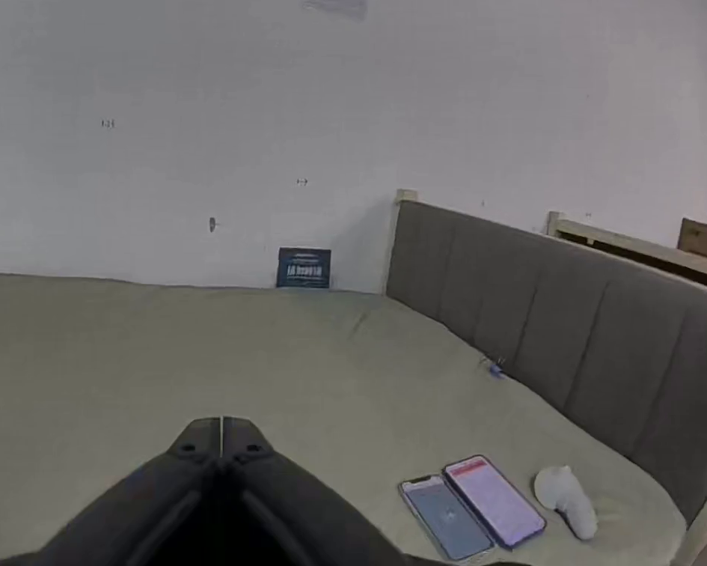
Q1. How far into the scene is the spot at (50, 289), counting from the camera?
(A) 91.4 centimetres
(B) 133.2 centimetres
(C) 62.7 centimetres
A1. (A) 91.4 centimetres

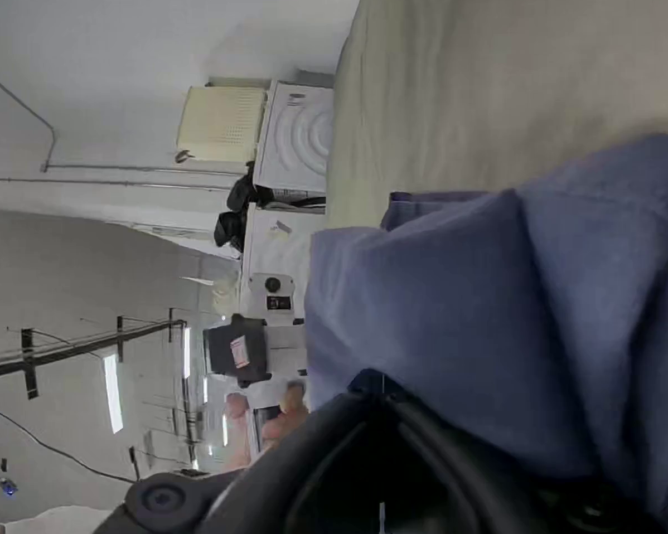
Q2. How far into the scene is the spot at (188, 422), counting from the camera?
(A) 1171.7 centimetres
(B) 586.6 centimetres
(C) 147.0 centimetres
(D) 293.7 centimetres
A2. (B) 586.6 centimetres

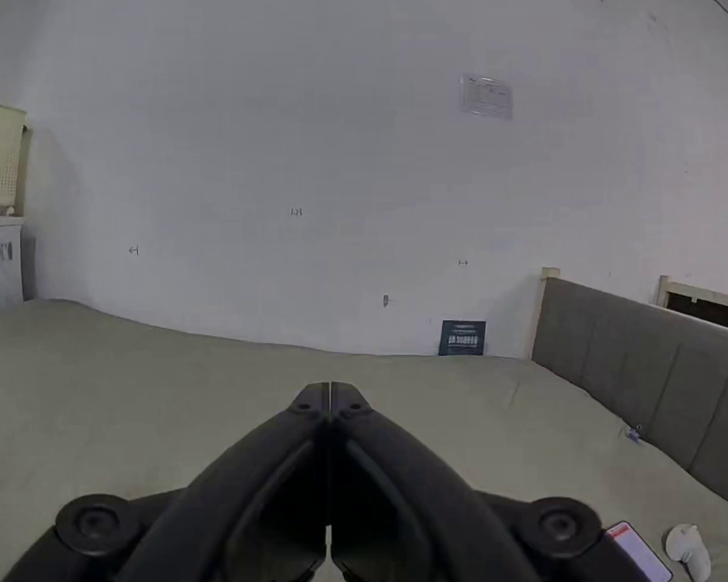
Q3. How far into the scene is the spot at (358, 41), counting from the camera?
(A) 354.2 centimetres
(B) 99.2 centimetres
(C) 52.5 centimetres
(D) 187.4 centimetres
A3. (B) 99.2 centimetres

